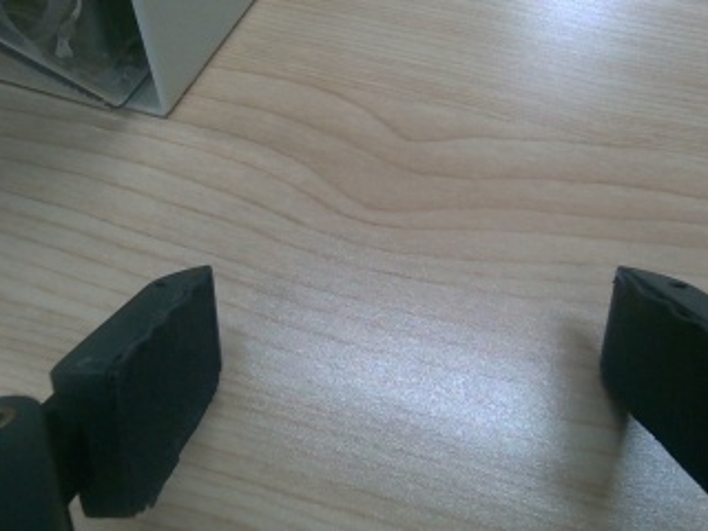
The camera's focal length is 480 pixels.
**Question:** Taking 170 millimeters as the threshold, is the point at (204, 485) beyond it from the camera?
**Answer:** No.

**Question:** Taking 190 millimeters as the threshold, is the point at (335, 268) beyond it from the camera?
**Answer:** No.

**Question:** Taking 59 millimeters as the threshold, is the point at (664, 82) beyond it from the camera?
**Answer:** Yes.

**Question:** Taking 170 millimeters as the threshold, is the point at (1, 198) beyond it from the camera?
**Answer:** No.

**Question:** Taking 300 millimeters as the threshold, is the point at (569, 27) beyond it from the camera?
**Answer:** No.

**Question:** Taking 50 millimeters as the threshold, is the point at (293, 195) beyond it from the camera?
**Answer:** Yes.

